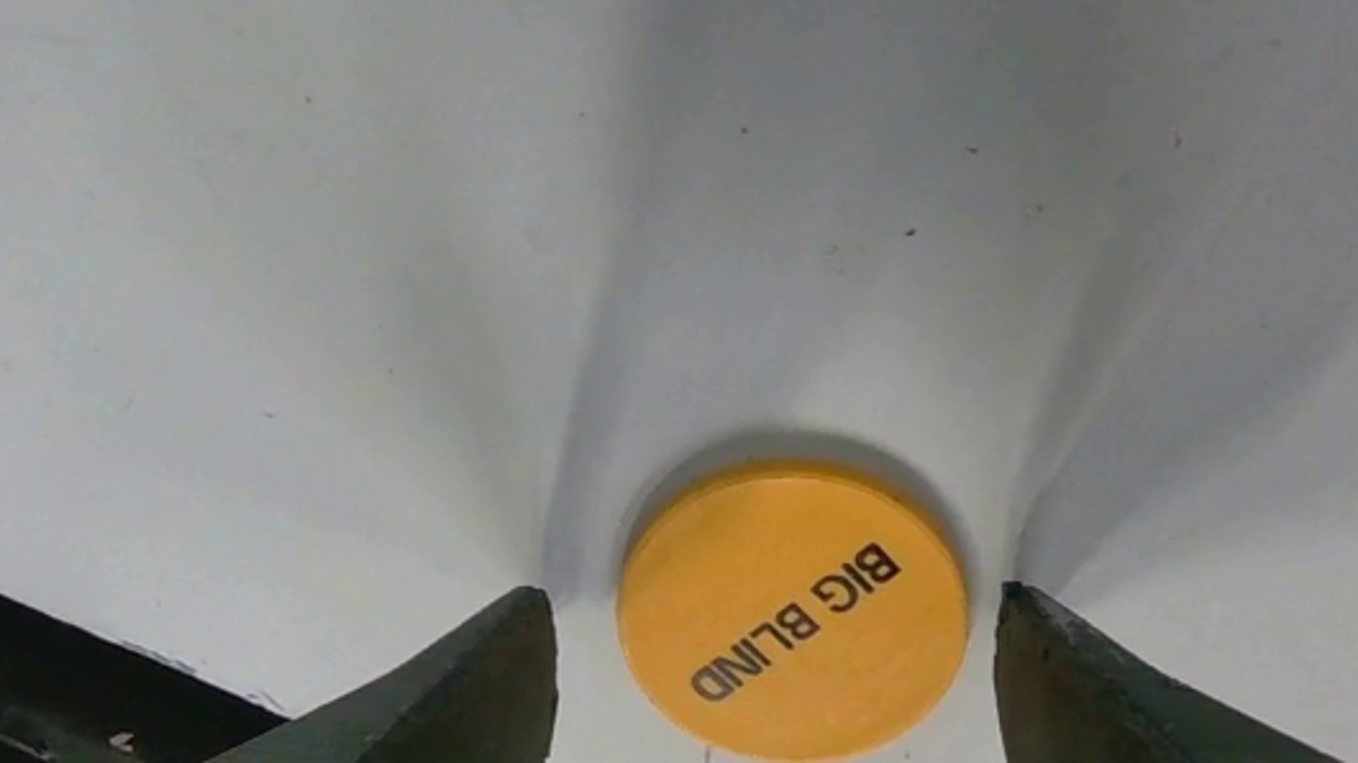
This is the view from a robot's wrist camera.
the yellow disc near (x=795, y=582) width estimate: 5 cm
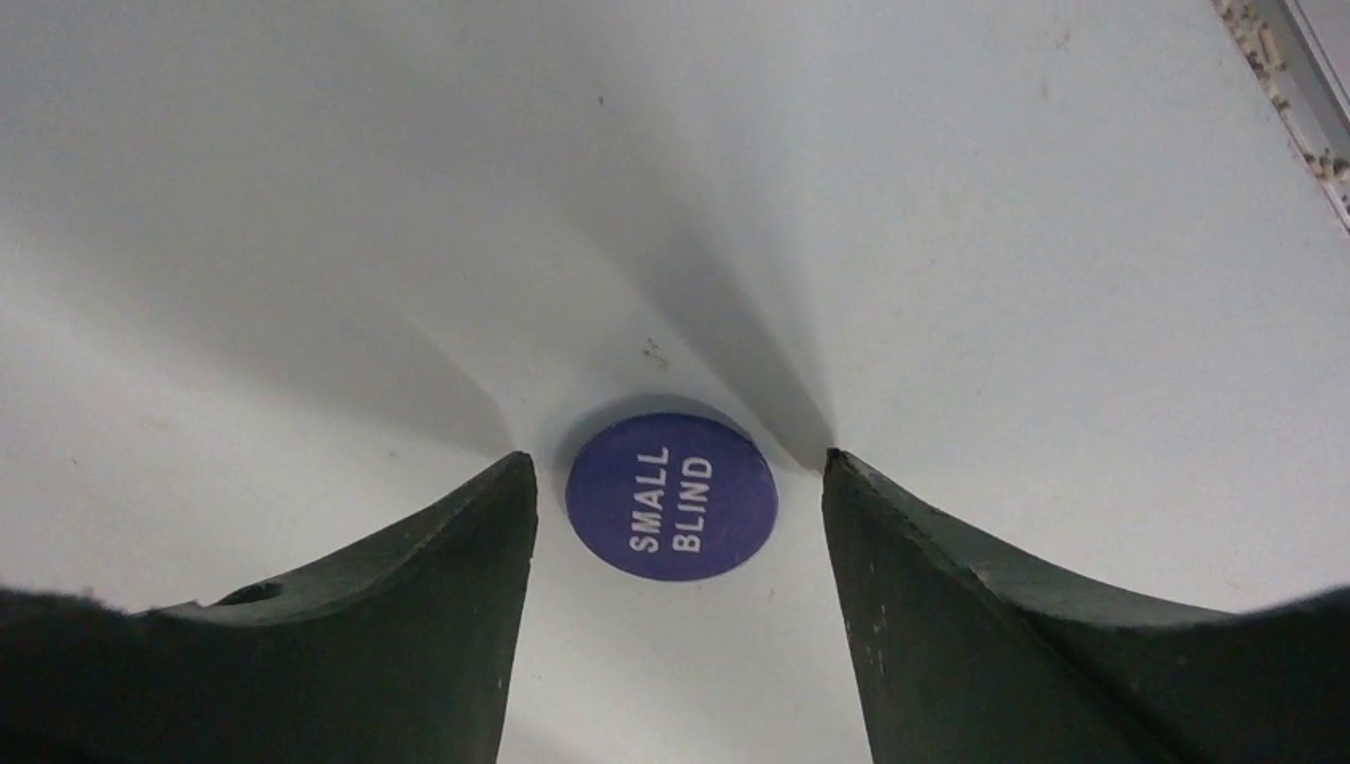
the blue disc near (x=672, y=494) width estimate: 5 cm
